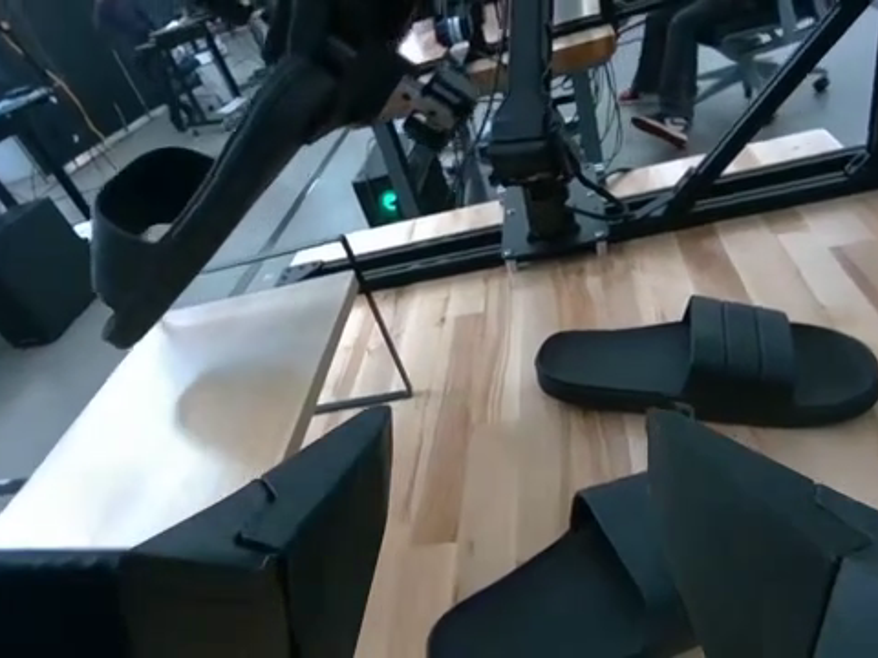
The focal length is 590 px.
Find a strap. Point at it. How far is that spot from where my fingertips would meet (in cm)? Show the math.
Where the fingertips would meet: pixel (529, 437), depth ~ 11.0 cm
Strap: pixel (739, 331), depth ~ 45.9 cm
Forward = object depth - fingertip depth = 45.9 - 11.0 = 34.9 cm
Right of the fingertips ~ 19.7 cm
Down from the fingertips ~ -2.1 cm
Straight-line distance = sqrt(forward**2 + right**2 + down**2) = sqrt(34.9**2 + 19.7**2 + (-2.1)**2) = 40.1 cm
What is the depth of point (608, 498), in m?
0.366
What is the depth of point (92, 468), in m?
0.397
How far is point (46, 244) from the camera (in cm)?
317.2
